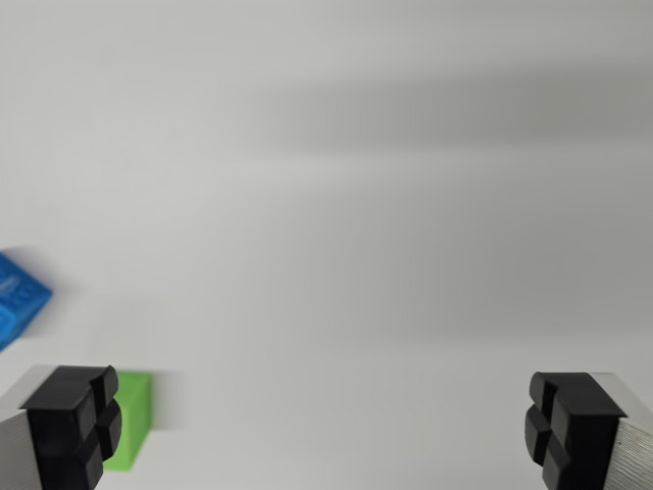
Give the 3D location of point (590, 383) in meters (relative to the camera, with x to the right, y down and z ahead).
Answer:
(0.049, 0.026, 0.100)

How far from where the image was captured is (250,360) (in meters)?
0.431

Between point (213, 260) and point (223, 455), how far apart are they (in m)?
0.176

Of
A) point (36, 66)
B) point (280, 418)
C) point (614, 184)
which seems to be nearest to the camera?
point (36, 66)

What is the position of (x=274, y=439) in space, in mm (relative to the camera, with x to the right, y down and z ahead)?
(-51, 166, 448)

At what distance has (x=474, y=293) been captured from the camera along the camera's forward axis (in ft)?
1.374

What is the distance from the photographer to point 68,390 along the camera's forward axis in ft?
0.310

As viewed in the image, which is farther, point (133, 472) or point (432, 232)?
point (133, 472)

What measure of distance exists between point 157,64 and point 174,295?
0.175 m

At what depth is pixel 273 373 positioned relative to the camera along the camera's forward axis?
0.433 metres

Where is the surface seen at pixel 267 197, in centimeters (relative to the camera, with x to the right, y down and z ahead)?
(-5.1, -3.8, 39.8)

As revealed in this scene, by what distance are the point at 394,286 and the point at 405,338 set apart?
0.046 meters

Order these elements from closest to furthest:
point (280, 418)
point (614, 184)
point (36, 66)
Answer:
point (36, 66), point (614, 184), point (280, 418)

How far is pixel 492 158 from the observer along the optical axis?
0.393m

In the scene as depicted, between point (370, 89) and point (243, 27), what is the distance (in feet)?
0.329

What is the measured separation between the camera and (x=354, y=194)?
398mm

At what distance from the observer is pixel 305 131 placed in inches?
15.20

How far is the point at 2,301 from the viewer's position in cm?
37.0

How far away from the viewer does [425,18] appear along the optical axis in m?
0.368

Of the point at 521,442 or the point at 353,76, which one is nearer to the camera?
the point at 353,76

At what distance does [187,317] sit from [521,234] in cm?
27.6

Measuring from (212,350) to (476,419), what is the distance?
0.232 metres
